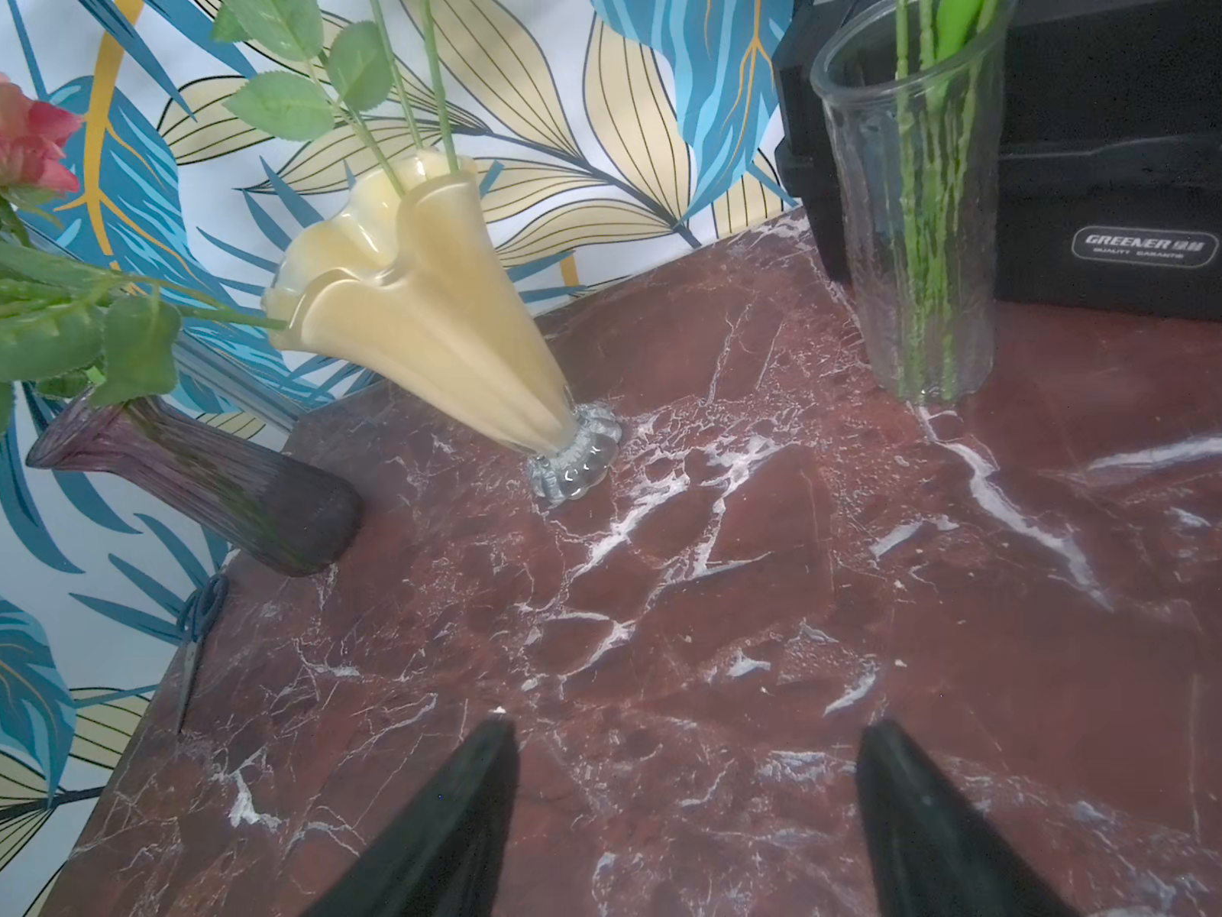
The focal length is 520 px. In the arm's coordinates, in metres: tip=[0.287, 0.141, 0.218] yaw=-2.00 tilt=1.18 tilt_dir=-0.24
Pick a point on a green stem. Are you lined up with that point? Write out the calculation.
Green stem: pixel (392, 59)
Spot straight below the gripper: (866, 839)
Gap right in the image ≈ -0.162 m
Gap up in the image ≈ 0.345 m
Image right, in the arm's axes = (cos(yaw), sin(yaw)) = (cos(-2.00), sin(-2.00)) = (-0.416, -0.909)
Image up, in the arm's axes = (-sin(yaw), cos(yaw)) = (0.909, -0.416)
Move = gap right × image right + gap up × image up = -0.162 × (-0.416, -0.909) + 0.345 × (0.909, -0.416) = (0.381, 0.004) m
Goal = tip + move = (0.287, 0.141) + (0.381, 0.004) = (0.668, 0.145) m
Distance to move = √(0.381² + 0.004²) = 0.381 m
Lined up (within 0.02 m)? 0.381 ≥ 0.02, so no
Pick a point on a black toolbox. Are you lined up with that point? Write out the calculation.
Black toolbox: pixel (1217, 138)
Spot straight below the gripper: (866, 839)
Gap right in the image ≈ 0.214 m
Gap up in the image ≈ 0.221 m
Image right, in the arm's axes = (cos(yaw), sin(yaw)) = (cos(-2.00), sin(-2.00)) = (-0.416, -0.909)
Image up, in the arm's axes = (-sin(yaw), cos(yaw)) = (0.909, -0.416)
Move = gap right × image right + gap up × image up = 0.214 × (-0.416, -0.909) + 0.221 × (0.909, -0.416) = (0.112, -0.286) m
Goal = tip + move = (0.287, 0.141) + (0.112, -0.286) = (0.399, -0.145) m
Distance to move = √(0.112² + (-0.286)²) = 0.307 m
Lined up (within 0.02 m)? 0.307 ≥ 0.02, so no
